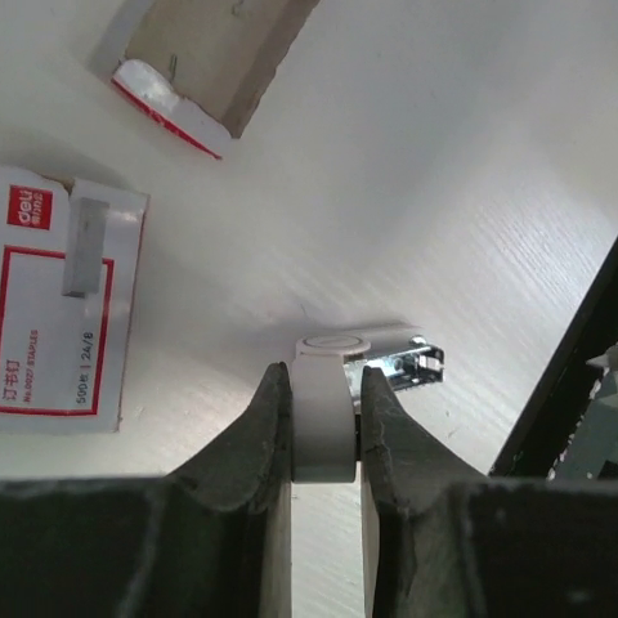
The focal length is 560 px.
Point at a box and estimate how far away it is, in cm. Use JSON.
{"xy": [62, 228], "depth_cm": 14.1}
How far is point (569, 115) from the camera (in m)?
0.261
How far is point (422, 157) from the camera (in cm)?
21.8
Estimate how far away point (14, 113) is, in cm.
14.6
